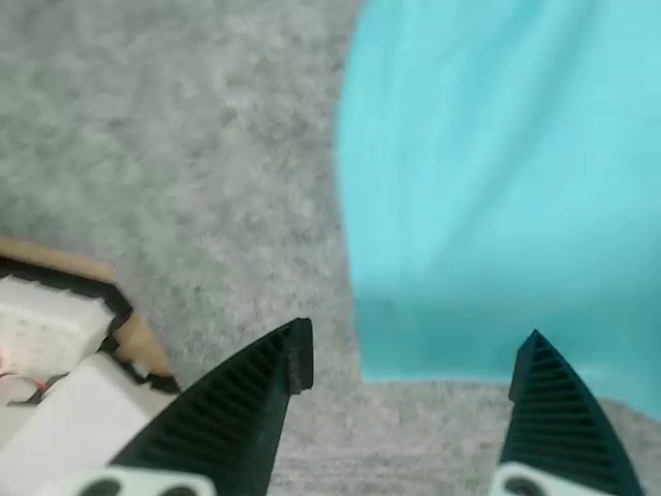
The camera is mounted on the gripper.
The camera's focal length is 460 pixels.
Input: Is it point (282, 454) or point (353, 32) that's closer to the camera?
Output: Point (353, 32)
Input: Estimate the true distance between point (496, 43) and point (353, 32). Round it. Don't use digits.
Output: Three centimetres
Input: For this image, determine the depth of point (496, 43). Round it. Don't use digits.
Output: Ten centimetres
